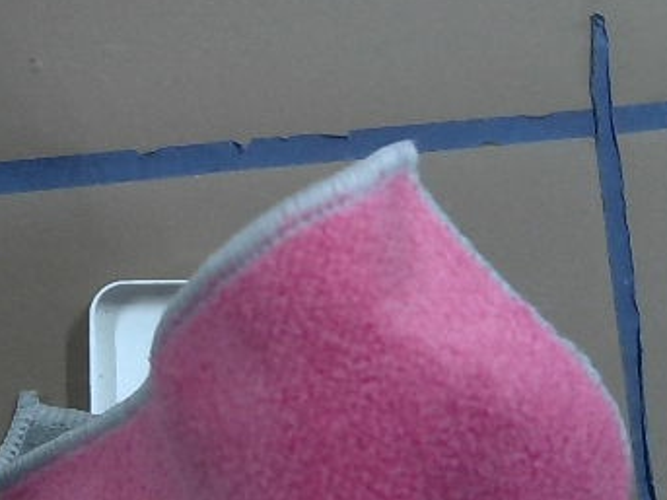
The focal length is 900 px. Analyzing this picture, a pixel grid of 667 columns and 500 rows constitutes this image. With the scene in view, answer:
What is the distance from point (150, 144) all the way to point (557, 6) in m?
0.154

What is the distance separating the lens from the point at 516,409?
0.145 metres

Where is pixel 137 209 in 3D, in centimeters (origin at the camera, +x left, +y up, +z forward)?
(6.1, 1.3, 27.8)

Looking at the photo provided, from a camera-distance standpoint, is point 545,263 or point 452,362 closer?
point 452,362

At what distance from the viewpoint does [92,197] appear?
0.896 feet

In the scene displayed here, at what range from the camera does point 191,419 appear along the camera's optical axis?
0.153 meters

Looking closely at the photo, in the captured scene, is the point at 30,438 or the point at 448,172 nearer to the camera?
the point at 30,438

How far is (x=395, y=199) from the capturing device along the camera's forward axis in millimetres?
152

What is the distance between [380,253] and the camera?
0.148m

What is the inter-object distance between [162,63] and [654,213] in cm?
18.5

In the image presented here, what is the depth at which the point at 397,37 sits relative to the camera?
308mm

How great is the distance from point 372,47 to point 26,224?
0.417 ft

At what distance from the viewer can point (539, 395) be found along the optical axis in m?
0.147

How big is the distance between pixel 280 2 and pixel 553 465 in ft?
0.639

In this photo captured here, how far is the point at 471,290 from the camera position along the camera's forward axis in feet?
0.509

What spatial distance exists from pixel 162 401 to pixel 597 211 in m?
0.217

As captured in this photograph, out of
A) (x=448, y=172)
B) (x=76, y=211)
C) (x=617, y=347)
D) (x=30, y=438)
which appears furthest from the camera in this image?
(x=617, y=347)

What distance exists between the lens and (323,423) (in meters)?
0.141

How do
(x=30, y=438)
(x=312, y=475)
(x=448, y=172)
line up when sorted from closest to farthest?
(x=312, y=475)
(x=30, y=438)
(x=448, y=172)

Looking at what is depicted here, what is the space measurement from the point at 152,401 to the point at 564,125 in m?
0.215

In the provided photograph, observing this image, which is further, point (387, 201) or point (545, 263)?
point (545, 263)

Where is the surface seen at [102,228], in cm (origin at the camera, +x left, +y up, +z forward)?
(7.1, 0.7, 27.4)

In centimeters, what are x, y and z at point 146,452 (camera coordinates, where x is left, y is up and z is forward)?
(3.4, -3.7, 16.5)
